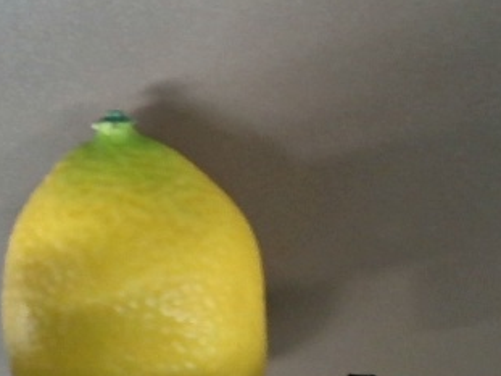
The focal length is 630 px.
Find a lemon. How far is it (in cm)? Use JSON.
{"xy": [134, 281], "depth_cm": 12.9}
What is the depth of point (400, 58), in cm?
15.3
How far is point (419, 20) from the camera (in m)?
0.148
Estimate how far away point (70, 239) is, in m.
0.135
